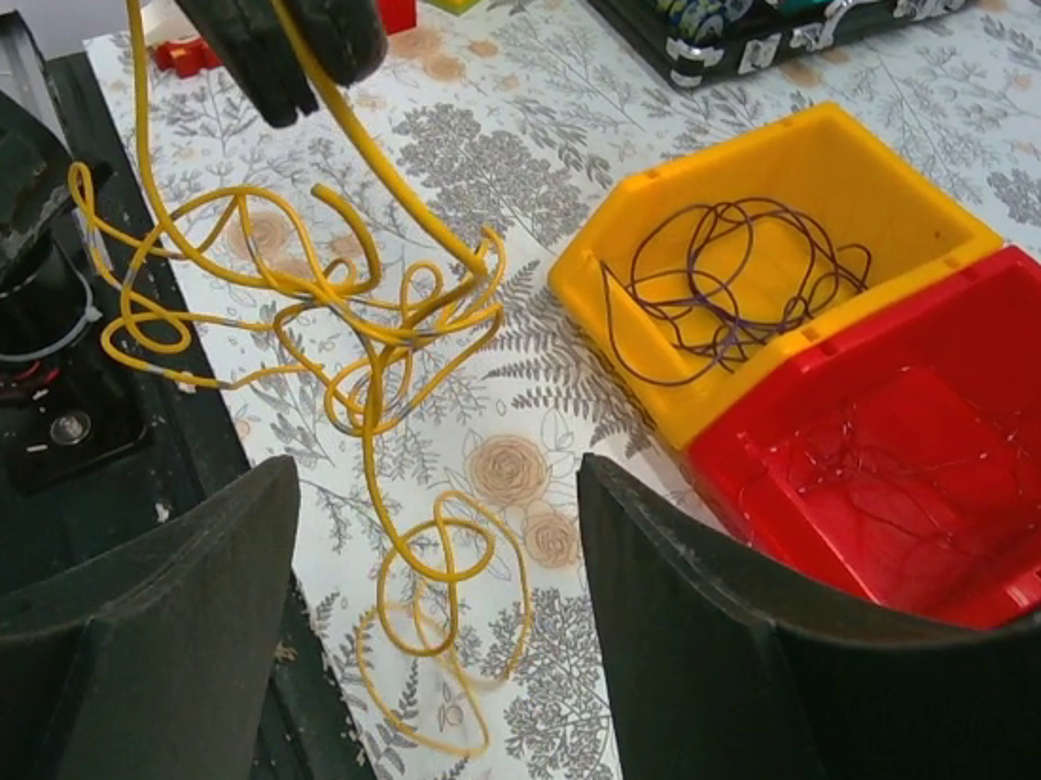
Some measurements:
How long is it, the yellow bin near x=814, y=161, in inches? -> 7.3 in.
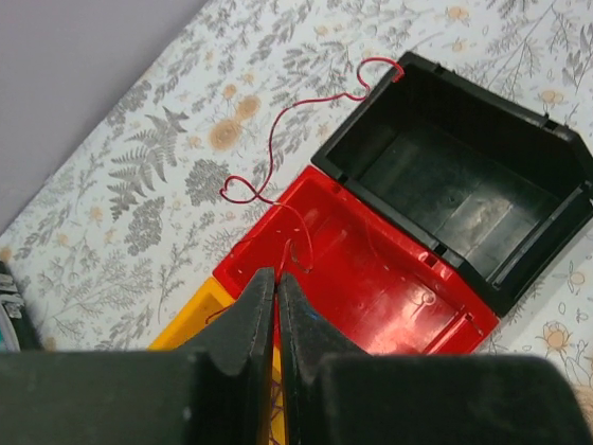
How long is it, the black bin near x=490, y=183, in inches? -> 7.1 in.
